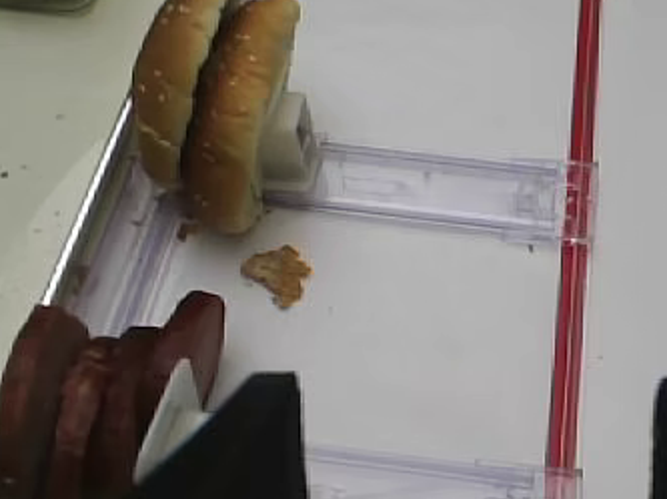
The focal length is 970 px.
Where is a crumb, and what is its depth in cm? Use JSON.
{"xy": [281, 269], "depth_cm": 37.9}
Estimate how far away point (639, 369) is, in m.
0.362
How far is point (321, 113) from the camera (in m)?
0.425
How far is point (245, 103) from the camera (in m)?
0.331
